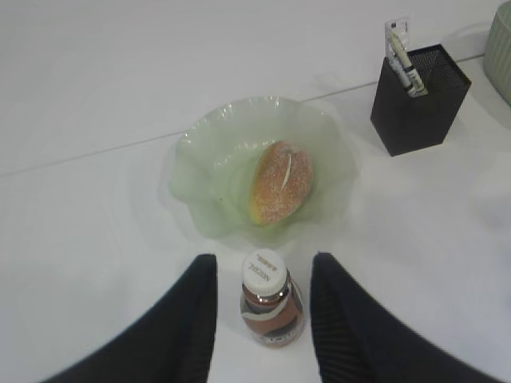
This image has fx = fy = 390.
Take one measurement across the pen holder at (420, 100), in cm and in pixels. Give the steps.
Physical span ≈ 12.9 cm
Edges: (371, 113), (470, 84)
Apparent span = √((470 - 371)² + (113 - 84)²) = 103 px
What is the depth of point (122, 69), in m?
0.665
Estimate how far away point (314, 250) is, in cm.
45.3
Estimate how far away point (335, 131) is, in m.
0.481
